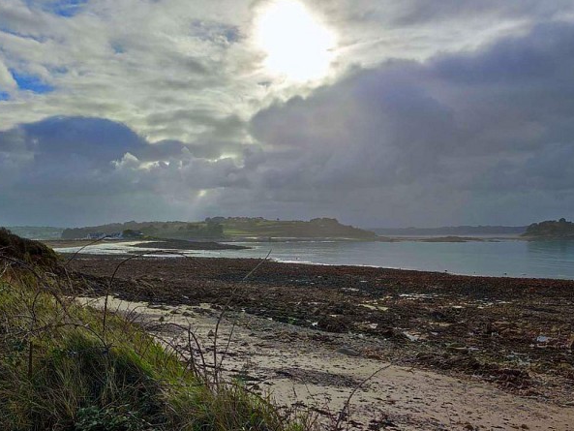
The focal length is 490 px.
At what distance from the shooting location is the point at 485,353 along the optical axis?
10.2 metres

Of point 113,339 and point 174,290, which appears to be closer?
point 113,339

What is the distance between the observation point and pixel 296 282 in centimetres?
2673

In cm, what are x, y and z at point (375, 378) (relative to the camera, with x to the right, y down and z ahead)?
(130, 242, 728)

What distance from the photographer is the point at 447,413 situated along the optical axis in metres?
6.01

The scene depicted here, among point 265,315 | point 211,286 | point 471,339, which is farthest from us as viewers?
point 211,286

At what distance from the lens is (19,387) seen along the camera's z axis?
455 cm

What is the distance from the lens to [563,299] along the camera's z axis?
69.5 ft

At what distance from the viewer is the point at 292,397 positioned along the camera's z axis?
19.7ft

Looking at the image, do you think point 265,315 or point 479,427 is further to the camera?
point 265,315

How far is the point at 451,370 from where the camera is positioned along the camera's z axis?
8428 mm

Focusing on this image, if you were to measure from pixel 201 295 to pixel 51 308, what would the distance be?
1134 centimetres

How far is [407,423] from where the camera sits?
548 centimetres

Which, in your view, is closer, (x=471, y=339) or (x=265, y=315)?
(x=471, y=339)

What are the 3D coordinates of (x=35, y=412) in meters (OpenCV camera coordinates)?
(-2.29, 1.79, 4.32)

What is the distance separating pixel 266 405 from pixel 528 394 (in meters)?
4.90

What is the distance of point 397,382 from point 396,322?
22.6 ft

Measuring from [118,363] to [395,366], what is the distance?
16.9 ft

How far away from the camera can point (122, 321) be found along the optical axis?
19.0 ft

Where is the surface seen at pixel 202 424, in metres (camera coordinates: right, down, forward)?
(-0.68, 1.69, 3.88)

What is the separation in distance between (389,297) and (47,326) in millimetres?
17290

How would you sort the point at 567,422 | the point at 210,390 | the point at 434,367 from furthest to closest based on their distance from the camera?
the point at 434,367
the point at 567,422
the point at 210,390

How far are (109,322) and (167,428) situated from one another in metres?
2.25
